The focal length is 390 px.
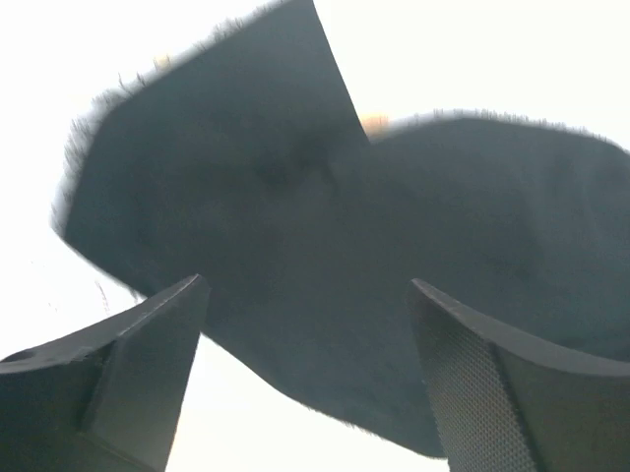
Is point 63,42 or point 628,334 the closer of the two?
point 63,42

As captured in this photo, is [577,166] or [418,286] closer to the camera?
[418,286]

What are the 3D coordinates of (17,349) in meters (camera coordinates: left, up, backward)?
(0.190, -0.072, -0.250)

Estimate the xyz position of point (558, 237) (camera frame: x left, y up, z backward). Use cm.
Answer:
(-22.1, 0.2, -33.6)

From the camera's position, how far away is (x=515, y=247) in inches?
12.99

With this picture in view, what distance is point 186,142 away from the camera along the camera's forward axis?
24.3 cm

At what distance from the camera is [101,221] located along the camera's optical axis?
242mm

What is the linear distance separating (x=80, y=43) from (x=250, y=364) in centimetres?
24.0

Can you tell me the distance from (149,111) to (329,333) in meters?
0.208

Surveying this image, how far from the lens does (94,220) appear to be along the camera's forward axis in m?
0.241

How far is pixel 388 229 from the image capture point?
0.303 metres

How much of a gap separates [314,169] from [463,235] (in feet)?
0.465

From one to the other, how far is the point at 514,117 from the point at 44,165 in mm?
335

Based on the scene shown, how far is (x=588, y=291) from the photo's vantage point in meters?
0.355

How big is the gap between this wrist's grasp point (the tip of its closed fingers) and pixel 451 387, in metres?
0.065

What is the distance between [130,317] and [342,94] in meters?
0.213

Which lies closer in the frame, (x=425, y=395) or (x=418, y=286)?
(x=418, y=286)

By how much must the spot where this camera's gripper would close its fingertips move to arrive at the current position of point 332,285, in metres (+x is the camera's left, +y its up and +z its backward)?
(-0.021, -0.018, -0.153)

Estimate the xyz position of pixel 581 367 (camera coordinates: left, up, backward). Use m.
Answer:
(-0.047, -0.022, -0.066)

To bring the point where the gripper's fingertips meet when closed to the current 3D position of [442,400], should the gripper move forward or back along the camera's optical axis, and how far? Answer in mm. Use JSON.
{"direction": "back", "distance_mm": 38}

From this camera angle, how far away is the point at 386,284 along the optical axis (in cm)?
31.6

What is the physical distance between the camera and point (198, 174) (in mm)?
251

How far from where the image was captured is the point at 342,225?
0.291m

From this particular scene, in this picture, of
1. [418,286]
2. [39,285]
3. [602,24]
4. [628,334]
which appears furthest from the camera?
[628,334]

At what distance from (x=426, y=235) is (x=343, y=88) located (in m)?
0.134

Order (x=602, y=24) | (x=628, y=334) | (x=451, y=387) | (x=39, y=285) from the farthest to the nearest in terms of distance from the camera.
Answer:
(x=628, y=334), (x=602, y=24), (x=39, y=285), (x=451, y=387)

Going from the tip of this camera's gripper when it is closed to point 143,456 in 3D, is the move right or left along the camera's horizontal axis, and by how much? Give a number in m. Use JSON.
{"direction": "left", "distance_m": 0.040}
